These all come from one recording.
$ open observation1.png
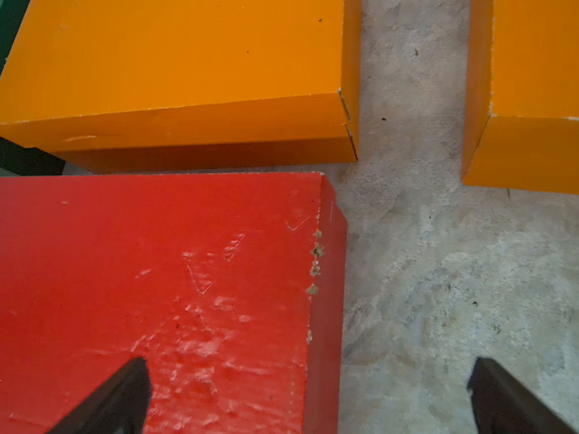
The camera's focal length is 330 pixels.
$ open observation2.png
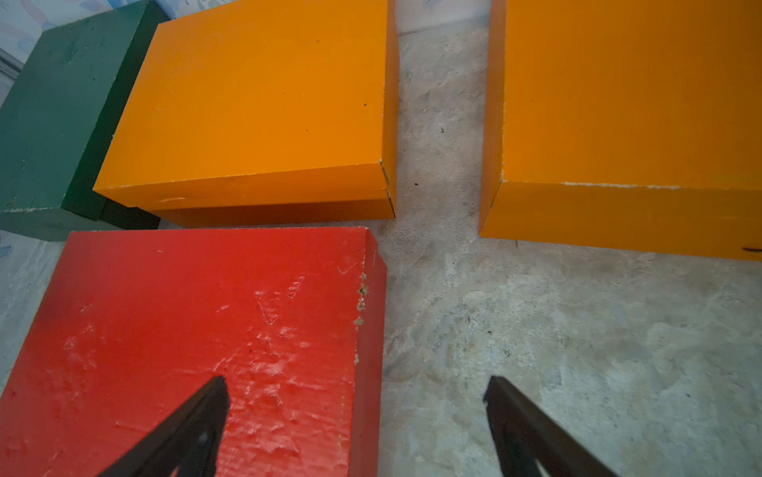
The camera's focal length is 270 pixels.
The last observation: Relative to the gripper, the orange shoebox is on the left.
